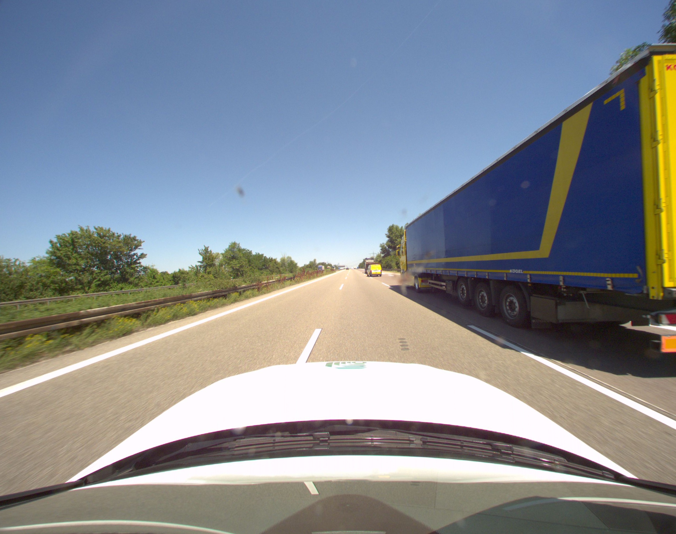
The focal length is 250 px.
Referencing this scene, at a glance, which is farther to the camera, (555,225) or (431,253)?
(431,253)

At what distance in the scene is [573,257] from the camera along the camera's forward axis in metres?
4.20

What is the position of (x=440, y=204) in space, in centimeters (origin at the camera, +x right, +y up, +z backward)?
(393, 245, -1023)

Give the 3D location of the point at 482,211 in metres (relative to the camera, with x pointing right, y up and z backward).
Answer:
(3.88, 1.49, -7.04)

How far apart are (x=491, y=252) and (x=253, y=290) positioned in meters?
13.0

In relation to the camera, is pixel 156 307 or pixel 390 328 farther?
pixel 156 307

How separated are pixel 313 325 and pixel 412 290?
32.0 feet

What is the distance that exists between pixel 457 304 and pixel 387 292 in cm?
538

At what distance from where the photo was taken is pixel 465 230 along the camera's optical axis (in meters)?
8.08

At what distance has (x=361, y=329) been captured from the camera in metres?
6.10

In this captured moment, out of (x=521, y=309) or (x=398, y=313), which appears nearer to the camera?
(x=521, y=309)

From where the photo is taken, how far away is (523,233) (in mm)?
5390

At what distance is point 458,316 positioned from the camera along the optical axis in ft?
23.7

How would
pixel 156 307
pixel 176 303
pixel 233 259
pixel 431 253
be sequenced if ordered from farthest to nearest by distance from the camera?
pixel 233 259
pixel 431 253
pixel 176 303
pixel 156 307

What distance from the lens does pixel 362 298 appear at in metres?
12.3

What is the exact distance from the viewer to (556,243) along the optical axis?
14.8 ft

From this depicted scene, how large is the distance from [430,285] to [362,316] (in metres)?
6.29

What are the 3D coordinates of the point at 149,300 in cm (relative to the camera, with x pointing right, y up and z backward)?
(-589, -105, -771)

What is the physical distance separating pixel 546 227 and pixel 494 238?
1.70 m

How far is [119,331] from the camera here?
652cm

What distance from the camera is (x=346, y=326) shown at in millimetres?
6380

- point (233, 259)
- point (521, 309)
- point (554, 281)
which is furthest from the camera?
point (233, 259)

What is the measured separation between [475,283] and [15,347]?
10.4 metres
